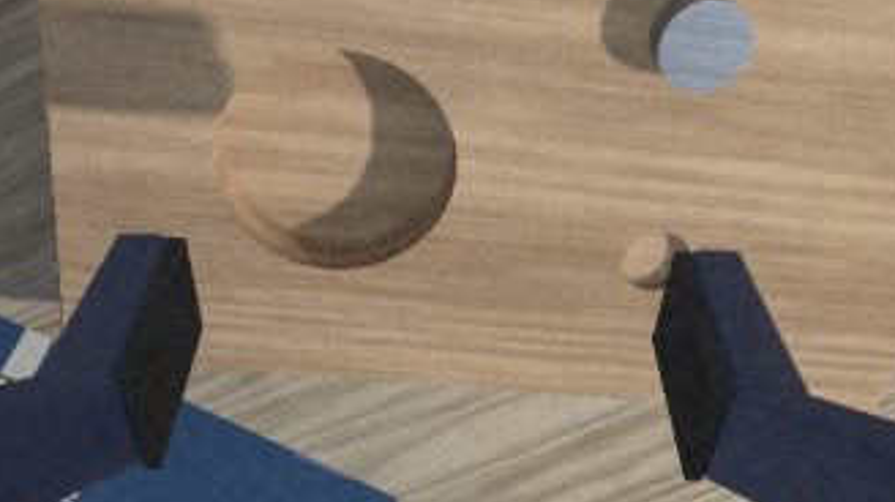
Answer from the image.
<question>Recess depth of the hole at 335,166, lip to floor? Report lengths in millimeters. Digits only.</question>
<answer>11</answer>
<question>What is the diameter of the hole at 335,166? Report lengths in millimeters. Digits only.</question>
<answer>44</answer>
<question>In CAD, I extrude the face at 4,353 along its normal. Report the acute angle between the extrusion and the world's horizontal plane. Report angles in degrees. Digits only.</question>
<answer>0</answer>
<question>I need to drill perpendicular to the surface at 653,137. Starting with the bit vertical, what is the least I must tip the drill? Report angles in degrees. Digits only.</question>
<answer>0</answer>
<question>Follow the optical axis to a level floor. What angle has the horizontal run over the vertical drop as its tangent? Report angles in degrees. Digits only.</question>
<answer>31</answer>
